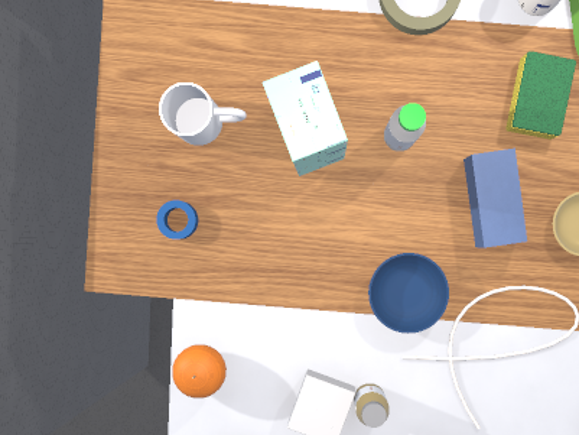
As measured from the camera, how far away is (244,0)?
2.991 ft

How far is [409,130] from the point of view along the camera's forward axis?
0.766 metres

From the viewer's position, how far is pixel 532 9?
868 millimetres

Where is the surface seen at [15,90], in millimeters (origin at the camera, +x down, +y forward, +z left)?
(-188, 1029, 407)

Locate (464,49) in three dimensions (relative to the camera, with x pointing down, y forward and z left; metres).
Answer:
(-0.223, 0.892, -0.233)

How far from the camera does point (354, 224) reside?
0.892m

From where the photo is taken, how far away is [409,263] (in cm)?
87.7

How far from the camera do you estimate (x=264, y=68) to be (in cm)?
90.7

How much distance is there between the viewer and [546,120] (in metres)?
0.847

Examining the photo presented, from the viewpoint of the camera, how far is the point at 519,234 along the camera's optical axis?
2.722 feet

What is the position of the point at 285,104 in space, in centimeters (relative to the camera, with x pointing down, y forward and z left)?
(-12.2, 73.5, 0.4)

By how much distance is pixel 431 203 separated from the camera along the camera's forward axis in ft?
2.912
